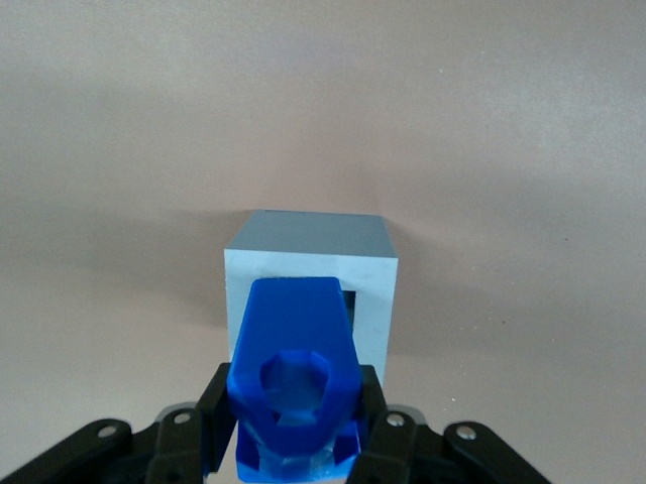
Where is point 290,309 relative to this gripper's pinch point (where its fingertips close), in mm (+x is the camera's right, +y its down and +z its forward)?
(-6, -25, 10)

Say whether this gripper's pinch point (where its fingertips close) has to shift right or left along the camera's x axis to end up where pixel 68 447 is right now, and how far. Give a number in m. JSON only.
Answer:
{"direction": "left", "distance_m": 0.052}

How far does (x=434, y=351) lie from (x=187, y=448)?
0.253 metres

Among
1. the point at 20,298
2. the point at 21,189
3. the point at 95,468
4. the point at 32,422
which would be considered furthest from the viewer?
the point at 32,422

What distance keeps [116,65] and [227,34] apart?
7.4 cm

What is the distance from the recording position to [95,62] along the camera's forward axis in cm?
24.5

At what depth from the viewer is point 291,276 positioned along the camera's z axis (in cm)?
20.7

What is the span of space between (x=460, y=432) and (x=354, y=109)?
0.669 feet

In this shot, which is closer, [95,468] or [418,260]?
[95,468]

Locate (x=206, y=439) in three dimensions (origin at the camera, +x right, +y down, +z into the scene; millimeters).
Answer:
(-34, 55, 107)

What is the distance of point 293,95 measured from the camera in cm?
25.0

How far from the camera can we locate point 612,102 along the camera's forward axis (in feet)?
0.814

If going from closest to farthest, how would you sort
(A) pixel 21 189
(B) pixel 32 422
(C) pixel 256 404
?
1. (C) pixel 256 404
2. (A) pixel 21 189
3. (B) pixel 32 422

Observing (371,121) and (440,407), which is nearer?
(371,121)

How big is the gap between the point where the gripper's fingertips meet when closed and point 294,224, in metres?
0.115

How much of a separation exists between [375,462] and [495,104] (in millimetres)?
237

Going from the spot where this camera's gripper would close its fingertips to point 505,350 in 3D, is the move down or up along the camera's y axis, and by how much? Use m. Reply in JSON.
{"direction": "down", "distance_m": 0.034}

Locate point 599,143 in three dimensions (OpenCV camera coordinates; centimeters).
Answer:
(18.1, -6.6, 25.7)

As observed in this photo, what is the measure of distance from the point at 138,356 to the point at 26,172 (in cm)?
16.1

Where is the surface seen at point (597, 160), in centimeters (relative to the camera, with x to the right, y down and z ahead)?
(18.2, -5.5, 26.1)

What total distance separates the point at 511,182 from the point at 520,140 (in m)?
0.028

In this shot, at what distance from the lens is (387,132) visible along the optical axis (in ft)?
0.842

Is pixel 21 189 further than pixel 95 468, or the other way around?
pixel 21 189

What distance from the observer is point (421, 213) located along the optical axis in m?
0.275

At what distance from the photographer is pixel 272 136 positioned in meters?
0.259

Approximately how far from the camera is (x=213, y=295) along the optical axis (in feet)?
0.982

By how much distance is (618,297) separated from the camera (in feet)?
0.965
